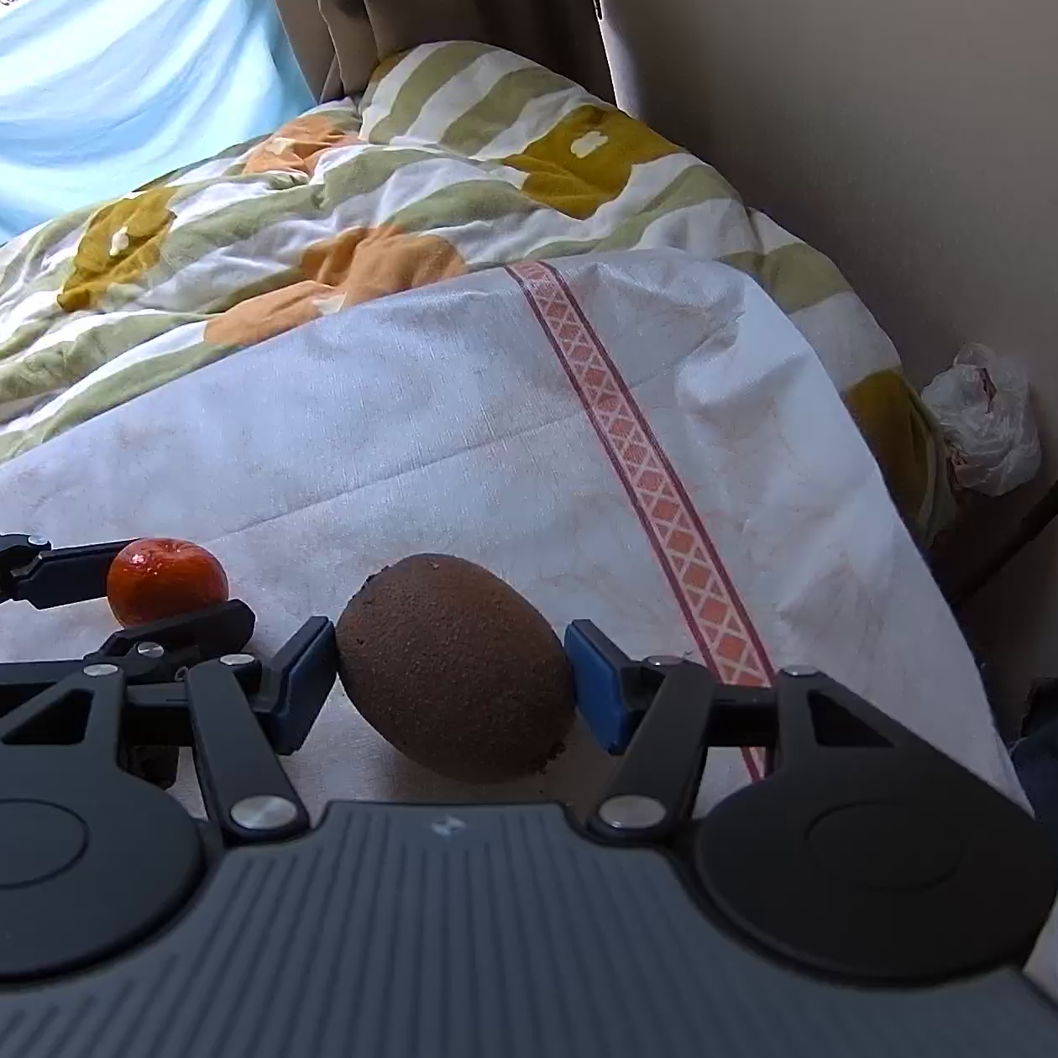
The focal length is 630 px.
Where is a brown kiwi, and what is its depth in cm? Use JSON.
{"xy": [454, 667], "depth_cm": 12.1}
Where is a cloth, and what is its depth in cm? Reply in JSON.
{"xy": [437, 436], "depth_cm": 23.0}
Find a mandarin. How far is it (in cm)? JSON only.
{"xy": [165, 577], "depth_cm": 17.4}
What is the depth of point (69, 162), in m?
1.14
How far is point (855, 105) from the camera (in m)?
0.51
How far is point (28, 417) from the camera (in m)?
0.69
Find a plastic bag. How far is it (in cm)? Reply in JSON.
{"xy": [982, 420], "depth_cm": 44.0}
